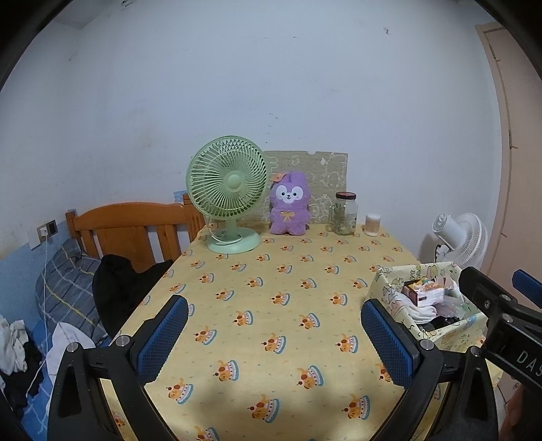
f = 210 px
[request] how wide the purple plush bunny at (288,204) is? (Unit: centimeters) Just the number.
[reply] 13.4
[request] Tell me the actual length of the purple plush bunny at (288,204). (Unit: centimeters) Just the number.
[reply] 22.7
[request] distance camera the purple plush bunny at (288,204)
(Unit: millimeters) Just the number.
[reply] 688
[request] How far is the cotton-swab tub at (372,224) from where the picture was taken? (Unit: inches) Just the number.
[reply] 26.8
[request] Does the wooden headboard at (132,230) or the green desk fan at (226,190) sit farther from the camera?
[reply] wooden headboard
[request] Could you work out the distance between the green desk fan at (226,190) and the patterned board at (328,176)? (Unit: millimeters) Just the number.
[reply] 431
